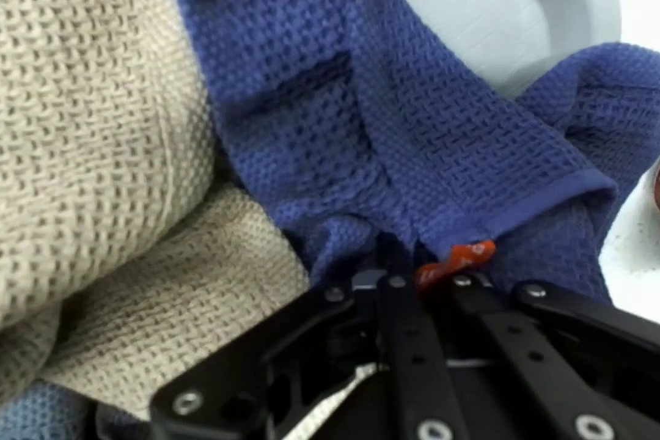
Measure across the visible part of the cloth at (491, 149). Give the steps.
True size: about 15.2 cm
Endpoints: (219, 132), (652, 160)
Size in the image = sqrt((652 - 219)^2 + (160 - 132)^2) = 434 px
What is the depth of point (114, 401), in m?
0.15
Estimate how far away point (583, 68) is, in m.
0.15
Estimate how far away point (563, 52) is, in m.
0.18
